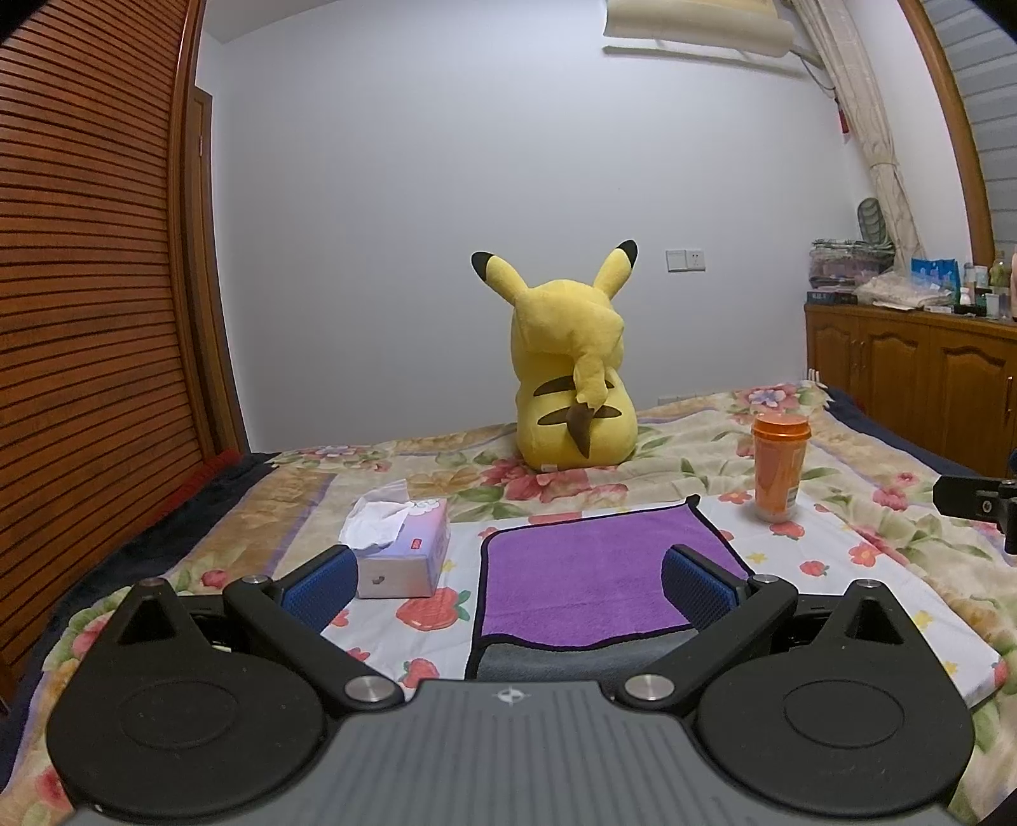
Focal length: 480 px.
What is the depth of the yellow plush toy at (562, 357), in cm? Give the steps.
Actual span ≈ 35.3 cm
Opposite edges: (556, 280), (571, 468)
Span in pixels = √((571 - 556)² + (468 - 280)²) = 189 px
Depth = focal length · actual span / span in pixels = 480 · 35.3 / 189 = 89.7 cm
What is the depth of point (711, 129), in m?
1.585
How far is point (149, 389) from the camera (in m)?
0.689
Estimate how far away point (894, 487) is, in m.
0.599
